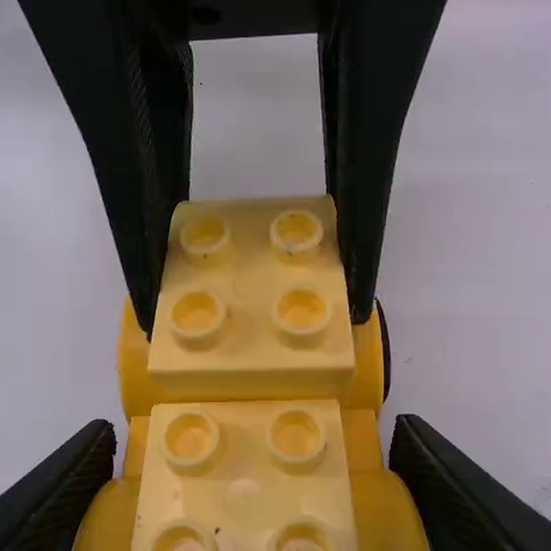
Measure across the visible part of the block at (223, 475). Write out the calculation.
Physical size ≈ 3.2 cm
Edges: (142, 475), (348, 475)
Size in the image = 348 - 142 = 206 px
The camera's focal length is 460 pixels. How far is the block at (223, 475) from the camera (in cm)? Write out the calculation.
Distance = focal length × physical size / size in the image = 460 × 3.2 / 206 = 7.1 cm
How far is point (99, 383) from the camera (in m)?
0.128
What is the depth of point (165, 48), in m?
0.103
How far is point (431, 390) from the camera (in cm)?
12.0
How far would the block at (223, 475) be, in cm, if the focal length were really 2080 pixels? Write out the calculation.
Distance = focal length × physical size / size in the image = 2080 × 3.2 / 206 = 32.3 cm
